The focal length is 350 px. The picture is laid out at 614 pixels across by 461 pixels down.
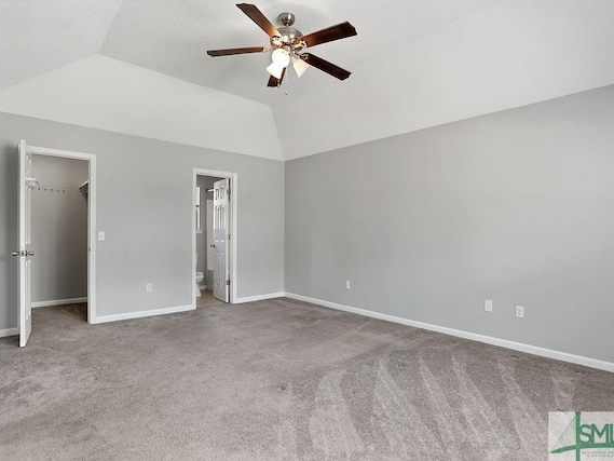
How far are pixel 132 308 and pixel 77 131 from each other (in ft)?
7.51

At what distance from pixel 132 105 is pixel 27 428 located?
351cm

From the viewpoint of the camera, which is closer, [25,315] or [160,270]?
[25,315]

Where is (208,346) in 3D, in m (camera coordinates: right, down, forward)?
(-0.98, 1.16, 3.57)

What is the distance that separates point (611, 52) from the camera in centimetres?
260

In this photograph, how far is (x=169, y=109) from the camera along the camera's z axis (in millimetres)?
4562

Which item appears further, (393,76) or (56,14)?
(393,76)

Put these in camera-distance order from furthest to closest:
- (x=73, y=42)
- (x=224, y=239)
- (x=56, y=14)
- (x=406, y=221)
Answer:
1. (x=224, y=239)
2. (x=406, y=221)
3. (x=73, y=42)
4. (x=56, y=14)

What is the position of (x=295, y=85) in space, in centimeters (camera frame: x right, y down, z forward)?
(-14, -180, 436)

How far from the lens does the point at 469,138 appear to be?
370cm

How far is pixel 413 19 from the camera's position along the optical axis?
2.87m

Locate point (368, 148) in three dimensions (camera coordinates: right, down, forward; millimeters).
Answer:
(849, -1122, 4755)

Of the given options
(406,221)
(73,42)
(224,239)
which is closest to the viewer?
(73,42)

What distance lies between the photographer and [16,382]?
2.74 metres

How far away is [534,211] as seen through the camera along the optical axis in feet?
10.6

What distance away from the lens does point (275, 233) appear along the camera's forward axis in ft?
19.9

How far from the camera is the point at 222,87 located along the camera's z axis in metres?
4.42

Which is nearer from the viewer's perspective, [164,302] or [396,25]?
[396,25]

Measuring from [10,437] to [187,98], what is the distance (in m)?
3.77

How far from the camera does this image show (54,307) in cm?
541

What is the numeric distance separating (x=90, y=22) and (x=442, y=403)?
3.94 m

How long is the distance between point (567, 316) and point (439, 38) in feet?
9.01

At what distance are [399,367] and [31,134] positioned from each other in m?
4.61
